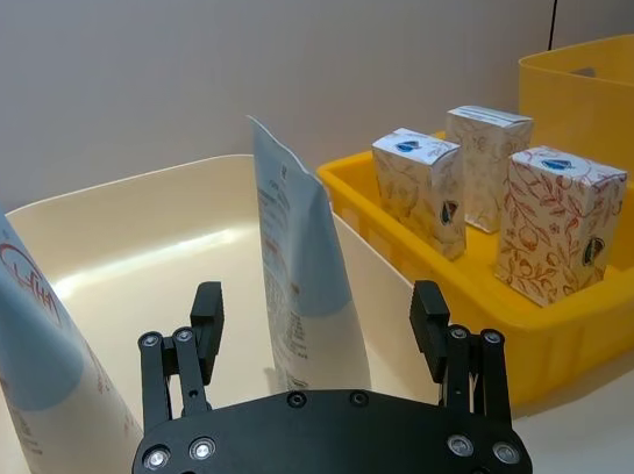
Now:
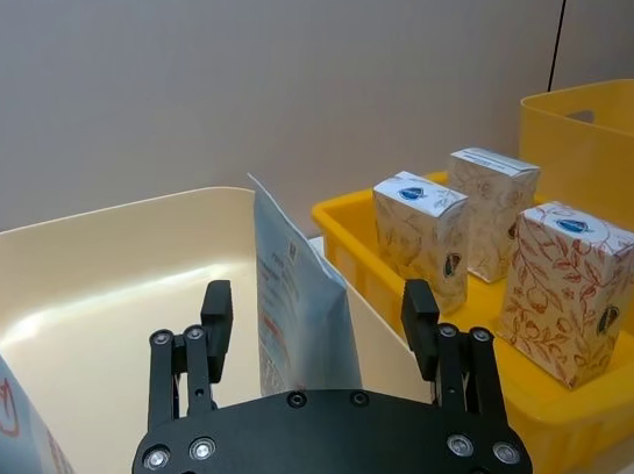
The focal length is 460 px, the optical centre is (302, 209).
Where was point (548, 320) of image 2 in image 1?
[539, 256]
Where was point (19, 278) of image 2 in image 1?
[51, 244]
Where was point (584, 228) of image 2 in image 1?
[567, 165]
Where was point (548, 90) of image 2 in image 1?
[548, 49]
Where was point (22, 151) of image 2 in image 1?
[48, 127]
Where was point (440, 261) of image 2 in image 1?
[436, 209]
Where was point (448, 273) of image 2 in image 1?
[445, 220]
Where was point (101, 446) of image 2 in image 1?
[133, 383]
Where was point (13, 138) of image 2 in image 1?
[39, 115]
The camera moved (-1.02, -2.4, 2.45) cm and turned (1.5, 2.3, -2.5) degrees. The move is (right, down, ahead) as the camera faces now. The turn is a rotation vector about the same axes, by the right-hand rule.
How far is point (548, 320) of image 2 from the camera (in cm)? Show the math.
Same point in image 1: (539, 256)
Lens distortion: small
Without the rotation = (539, 256) rotated by (-1.5, -2.3, 2.5) degrees = (514, 277)
Disparity in y = 277 - 320 = -43 px
Pixels from centre = 277 - 209 = 68 px
Depth = (focal length * move down - pixels from centre * move ahead) / disparity = (460 * (-2.4) - 68 * 2.45) / (-43) = (-1104 - 166.6) / (-43) = -1270.6 / (-43) = 29.5 cm
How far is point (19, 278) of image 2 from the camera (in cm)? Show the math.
Same point in image 1: (51, 244)
Lens distortion: small
Without the rotation = (51, 244) rotated by (-1.5, -2.3, 2.5) degrees = (24, 245)
Disparity in y = 245 - 278 = -33 px
Pixels from centre = 245 - 209 = 36 px
Depth = (focal length * move down - pixels from centre * move ahead) / disparity = (460 * (-2.4) - 36 * 2.45) / (-33) = (-1104 - 88.2) / (-33) = -1192.2 / (-33) = 36.1 cm
